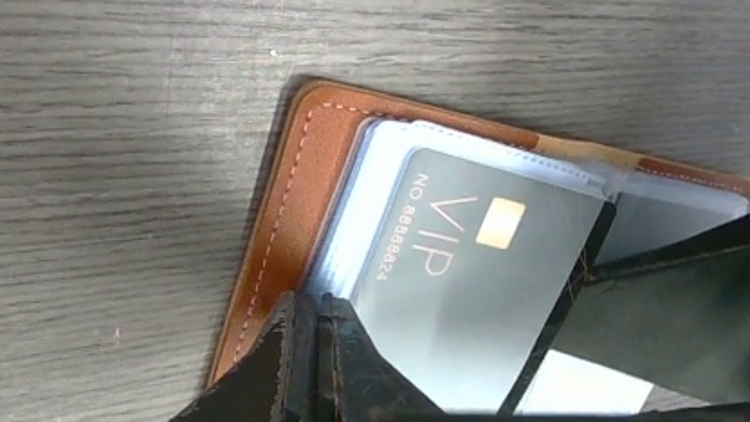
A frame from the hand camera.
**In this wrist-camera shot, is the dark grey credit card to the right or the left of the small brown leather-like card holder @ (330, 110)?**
Right

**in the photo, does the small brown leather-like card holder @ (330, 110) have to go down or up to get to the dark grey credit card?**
Down

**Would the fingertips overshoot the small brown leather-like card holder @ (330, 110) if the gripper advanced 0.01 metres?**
No

